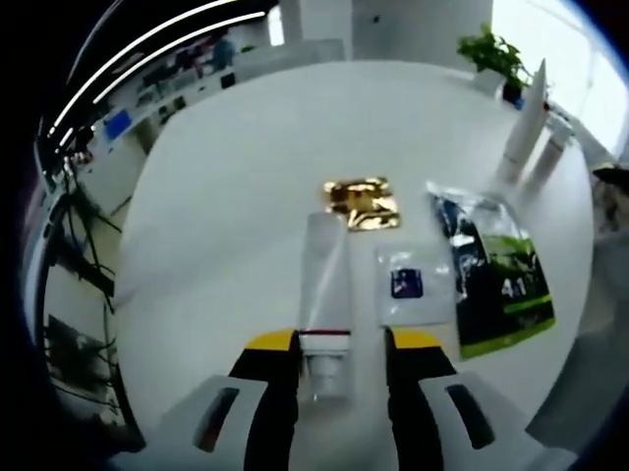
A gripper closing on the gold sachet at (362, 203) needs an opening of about 61 mm.
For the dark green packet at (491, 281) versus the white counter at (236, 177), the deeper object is the white counter.
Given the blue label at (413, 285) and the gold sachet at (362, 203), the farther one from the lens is the gold sachet.
